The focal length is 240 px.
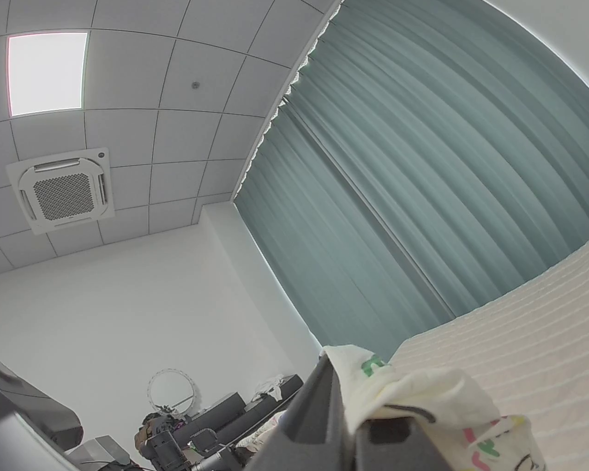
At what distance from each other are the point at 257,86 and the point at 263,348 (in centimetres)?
284.7

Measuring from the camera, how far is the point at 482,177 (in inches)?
46.48

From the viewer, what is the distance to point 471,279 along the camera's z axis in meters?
1.37

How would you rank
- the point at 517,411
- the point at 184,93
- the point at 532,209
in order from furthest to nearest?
the point at 184,93
the point at 532,209
the point at 517,411

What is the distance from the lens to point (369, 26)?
143.6cm

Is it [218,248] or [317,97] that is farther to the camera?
[218,248]

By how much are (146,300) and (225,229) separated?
1.29 metres

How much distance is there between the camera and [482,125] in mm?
1095

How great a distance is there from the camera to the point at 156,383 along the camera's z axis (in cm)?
207.8

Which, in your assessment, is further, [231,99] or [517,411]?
[231,99]

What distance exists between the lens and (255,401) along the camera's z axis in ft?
7.36

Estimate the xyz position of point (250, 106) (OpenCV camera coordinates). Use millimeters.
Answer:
(-478, -1277, 2234)

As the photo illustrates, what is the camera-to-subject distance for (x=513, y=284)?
1146 millimetres

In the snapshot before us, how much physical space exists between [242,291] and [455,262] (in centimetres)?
228.2

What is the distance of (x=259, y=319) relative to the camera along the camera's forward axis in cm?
269.9

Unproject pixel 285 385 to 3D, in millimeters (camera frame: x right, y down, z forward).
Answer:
(-148, 1574, 2308)

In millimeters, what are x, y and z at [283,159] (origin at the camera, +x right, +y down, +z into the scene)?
(-129, -804, 2484)

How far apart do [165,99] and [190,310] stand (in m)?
2.19

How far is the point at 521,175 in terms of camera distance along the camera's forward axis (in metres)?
1.00

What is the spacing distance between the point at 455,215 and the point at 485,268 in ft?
1.38

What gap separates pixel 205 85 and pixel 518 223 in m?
2.56

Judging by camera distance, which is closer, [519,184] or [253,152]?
[519,184]

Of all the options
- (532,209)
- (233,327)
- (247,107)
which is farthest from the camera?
(233,327)
